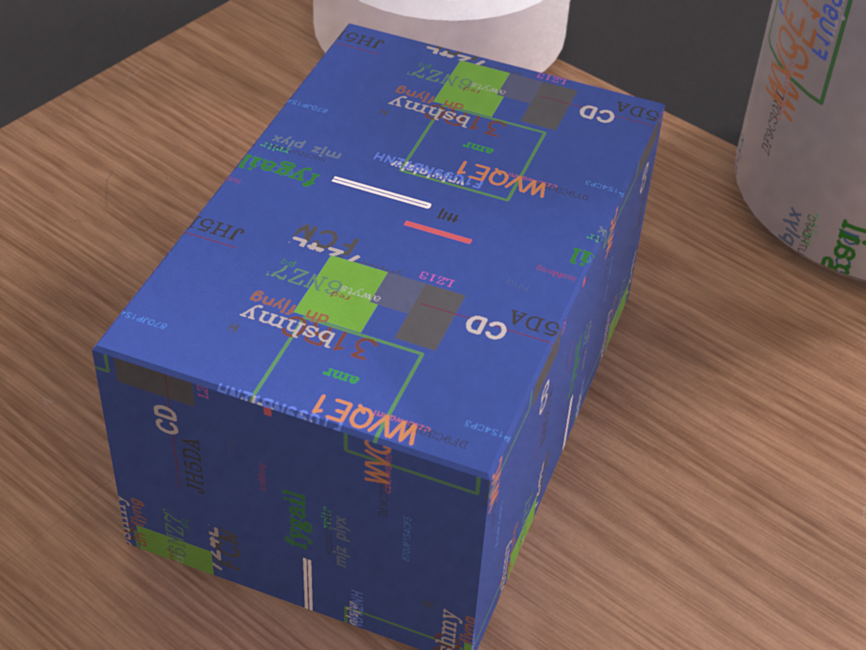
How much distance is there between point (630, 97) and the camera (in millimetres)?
333

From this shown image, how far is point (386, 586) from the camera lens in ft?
0.941

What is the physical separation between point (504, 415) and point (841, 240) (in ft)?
0.483

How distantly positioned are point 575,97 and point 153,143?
139mm

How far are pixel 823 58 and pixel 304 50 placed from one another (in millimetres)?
169

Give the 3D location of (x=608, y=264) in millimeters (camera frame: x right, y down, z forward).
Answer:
(39, -13, 320)

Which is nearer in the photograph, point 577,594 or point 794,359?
point 577,594

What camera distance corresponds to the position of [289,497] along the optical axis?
279mm

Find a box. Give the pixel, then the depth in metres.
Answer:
[381, 336], 0.275 metres

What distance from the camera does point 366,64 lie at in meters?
0.338

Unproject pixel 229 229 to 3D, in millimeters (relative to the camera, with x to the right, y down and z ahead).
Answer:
(-41, -20, 295)

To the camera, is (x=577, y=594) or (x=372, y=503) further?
(x=577, y=594)

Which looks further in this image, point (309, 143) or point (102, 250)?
point (102, 250)

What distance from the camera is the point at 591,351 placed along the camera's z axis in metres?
0.335

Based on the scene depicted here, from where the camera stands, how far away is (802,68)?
355 millimetres

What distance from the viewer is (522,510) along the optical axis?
0.990ft

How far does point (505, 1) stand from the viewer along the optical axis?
0.412 metres

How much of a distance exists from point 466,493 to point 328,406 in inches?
1.16
